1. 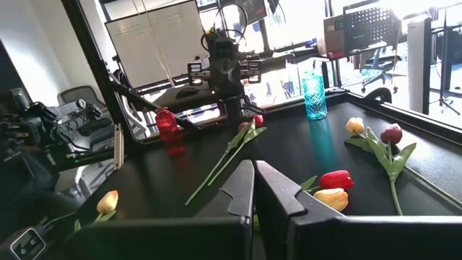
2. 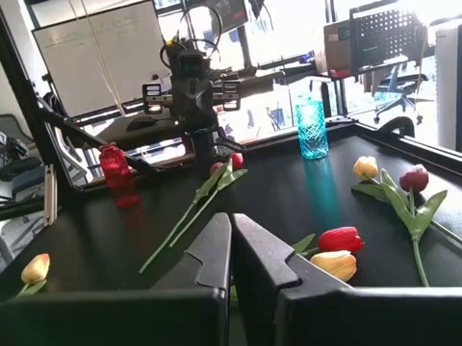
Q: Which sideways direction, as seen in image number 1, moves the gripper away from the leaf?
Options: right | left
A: left
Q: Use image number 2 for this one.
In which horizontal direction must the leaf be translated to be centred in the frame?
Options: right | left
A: left
